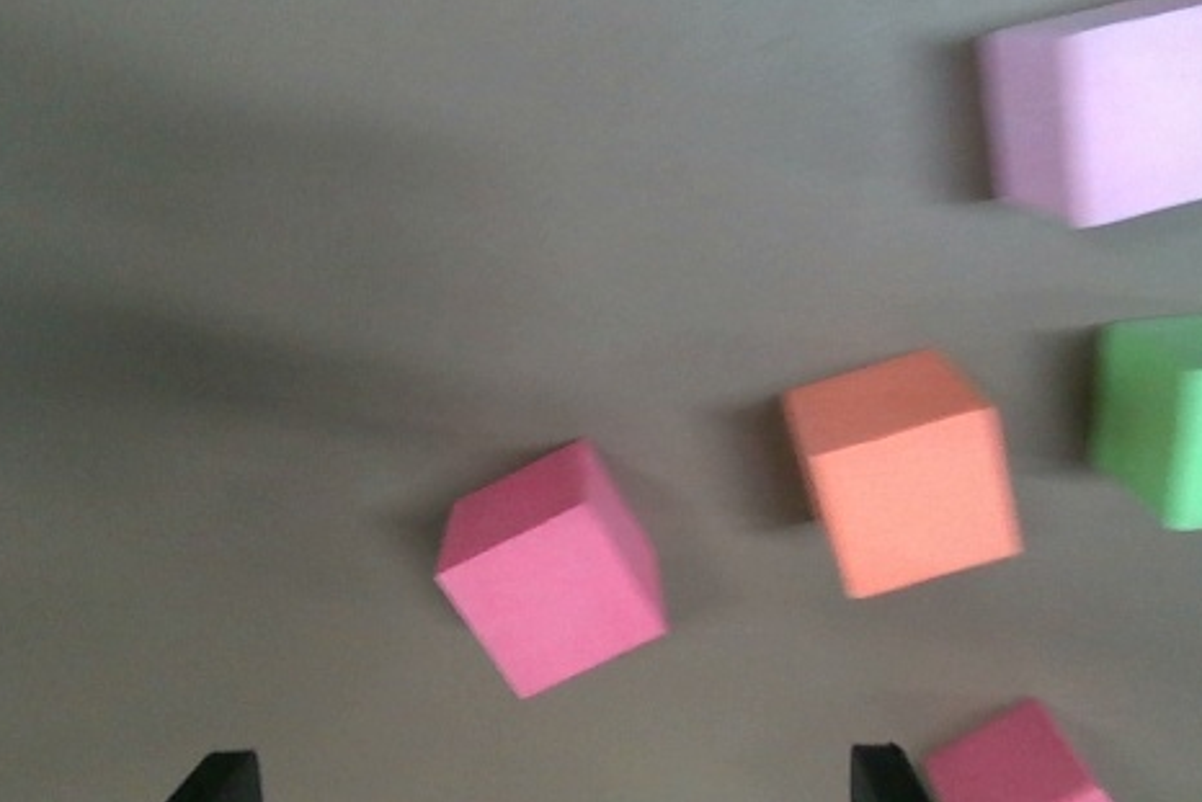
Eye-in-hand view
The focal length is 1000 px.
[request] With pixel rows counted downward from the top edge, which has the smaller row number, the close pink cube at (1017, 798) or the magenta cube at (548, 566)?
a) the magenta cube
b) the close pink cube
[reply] a
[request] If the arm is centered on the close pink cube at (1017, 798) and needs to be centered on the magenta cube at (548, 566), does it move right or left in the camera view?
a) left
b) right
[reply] a
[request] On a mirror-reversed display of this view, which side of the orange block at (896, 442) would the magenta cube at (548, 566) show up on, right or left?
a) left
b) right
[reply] b
